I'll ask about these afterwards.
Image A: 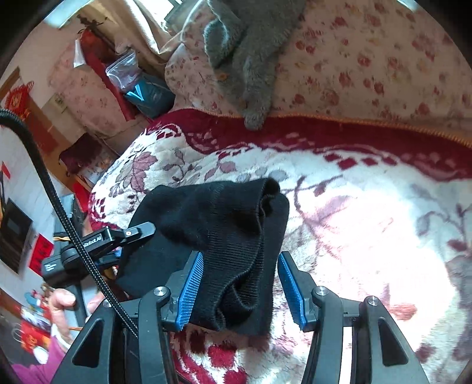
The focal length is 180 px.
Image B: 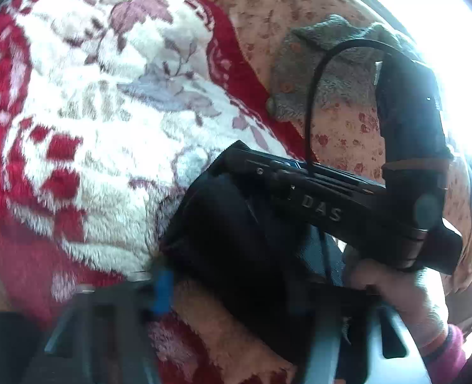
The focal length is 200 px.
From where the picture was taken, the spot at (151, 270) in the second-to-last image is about 176mm away.
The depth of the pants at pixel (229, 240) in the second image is 100mm.
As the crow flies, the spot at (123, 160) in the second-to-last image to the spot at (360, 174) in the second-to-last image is 653mm.
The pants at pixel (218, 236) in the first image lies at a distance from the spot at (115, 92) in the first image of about 1097mm.
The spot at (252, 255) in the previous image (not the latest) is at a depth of 119mm.
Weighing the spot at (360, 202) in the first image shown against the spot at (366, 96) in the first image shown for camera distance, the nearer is the spot at (360, 202) in the first image shown.
